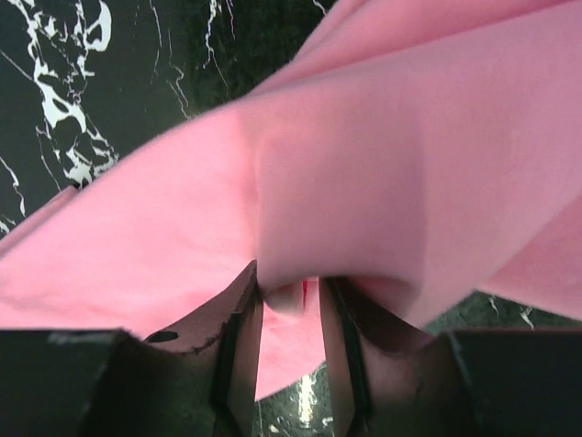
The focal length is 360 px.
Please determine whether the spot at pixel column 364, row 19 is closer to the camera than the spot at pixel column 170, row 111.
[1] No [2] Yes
2
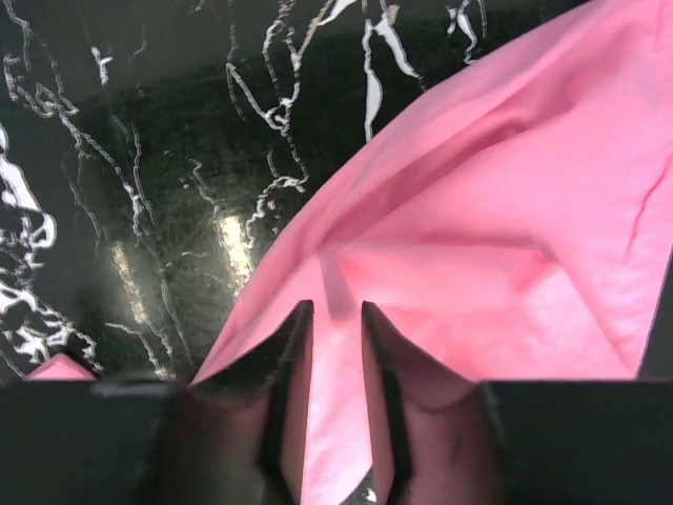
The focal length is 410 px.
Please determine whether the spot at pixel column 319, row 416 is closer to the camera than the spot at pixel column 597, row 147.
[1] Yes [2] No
2
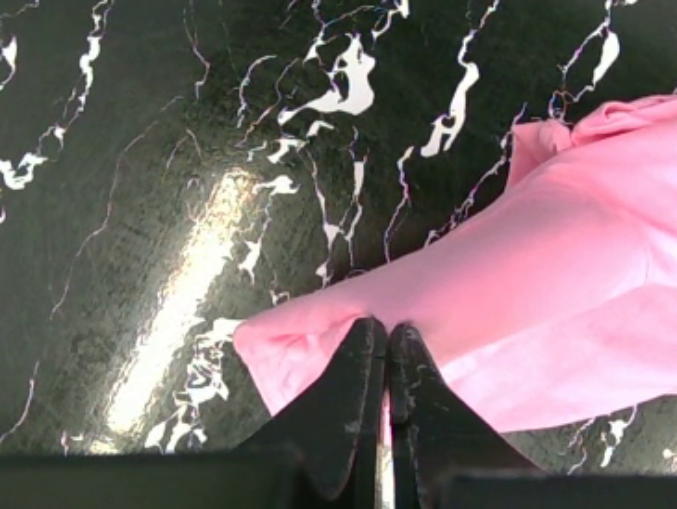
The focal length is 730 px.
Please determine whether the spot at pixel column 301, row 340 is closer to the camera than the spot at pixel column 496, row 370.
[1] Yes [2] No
1
